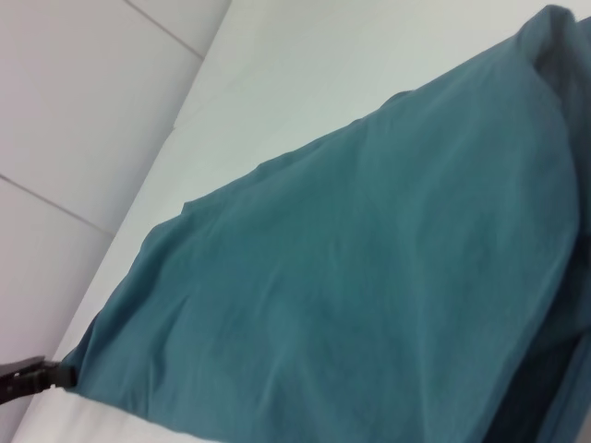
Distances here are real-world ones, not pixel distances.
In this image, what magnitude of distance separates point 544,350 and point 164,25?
1.053 m

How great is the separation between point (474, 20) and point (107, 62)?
809 mm

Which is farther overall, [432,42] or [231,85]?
[231,85]

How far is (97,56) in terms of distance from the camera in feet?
3.321

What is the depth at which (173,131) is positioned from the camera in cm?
101.2

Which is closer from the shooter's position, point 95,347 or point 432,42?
point 432,42

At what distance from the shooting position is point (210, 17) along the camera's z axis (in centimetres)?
116.5

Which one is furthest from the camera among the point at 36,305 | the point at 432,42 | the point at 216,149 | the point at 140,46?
the point at 140,46

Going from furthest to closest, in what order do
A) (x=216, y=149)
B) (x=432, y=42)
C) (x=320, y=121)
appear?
(x=216, y=149) → (x=320, y=121) → (x=432, y=42)

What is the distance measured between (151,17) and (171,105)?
17.1 cm

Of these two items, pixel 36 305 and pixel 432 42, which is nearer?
pixel 432 42

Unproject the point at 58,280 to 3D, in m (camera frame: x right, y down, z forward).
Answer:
(-0.396, 0.091, 0.923)

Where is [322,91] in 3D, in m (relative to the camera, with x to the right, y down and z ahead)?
(0.021, -0.126, 0.532)

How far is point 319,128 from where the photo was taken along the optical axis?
1.620ft

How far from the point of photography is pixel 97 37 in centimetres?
101.7

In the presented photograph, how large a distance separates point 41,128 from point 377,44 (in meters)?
0.671

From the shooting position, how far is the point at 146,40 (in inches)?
42.25

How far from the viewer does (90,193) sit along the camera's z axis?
0.971 meters

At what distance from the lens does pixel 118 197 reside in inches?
39.43

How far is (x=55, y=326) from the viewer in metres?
0.910

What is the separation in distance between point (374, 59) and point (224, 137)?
0.972 feet

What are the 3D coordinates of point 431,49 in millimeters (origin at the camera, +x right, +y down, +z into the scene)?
(94, -126, 404)

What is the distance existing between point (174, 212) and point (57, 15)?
19.56 inches
